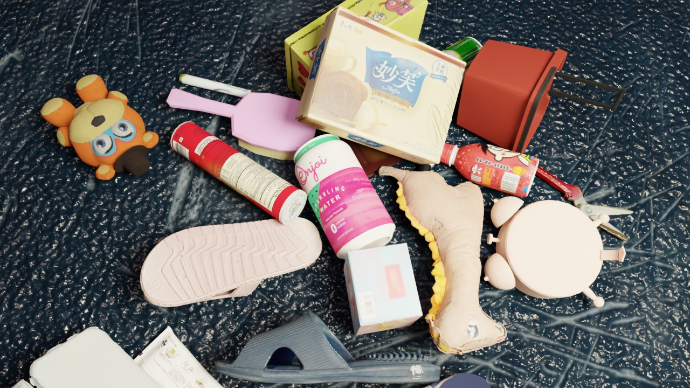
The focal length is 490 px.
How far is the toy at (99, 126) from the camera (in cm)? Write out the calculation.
Edges: (76, 83), (147, 170)
Actual span across the line of sight ≈ 16.3 cm
Apparent span = √((147 - 76)² + (170 - 83)²) = 112 px
Depth = focal length × actual span / apparent span = 490 × 16.3 / 112 = 71.3 cm
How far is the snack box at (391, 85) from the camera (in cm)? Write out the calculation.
Edges: (312, 62), (454, 111)
Actual span across the line of sight ≈ 20.7 cm
Apparent span = √((454 - 312)² + (111 - 62)²) = 150 px
Depth = focal length × actual span / apparent span = 490 × 20.7 / 150 = 67.6 cm
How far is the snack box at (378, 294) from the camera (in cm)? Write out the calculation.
Edges: (374, 248), (388, 329)
Actual span across the line of sight ≈ 10.7 cm
Apparent span = √((388 - 374)² + (329 - 248)²) = 82 px
Depth = focal length × actual span / apparent span = 490 × 10.7 / 82 = 63.9 cm
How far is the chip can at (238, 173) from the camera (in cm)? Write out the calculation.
Edges: (173, 132), (300, 212)
Actual span across the line of sight ≈ 21.2 cm
Apparent span = √((300 - 173)² + (212 - 132)²) = 150 px
Depth = focal length × actual span / apparent span = 490 × 21.2 / 150 = 69.3 cm
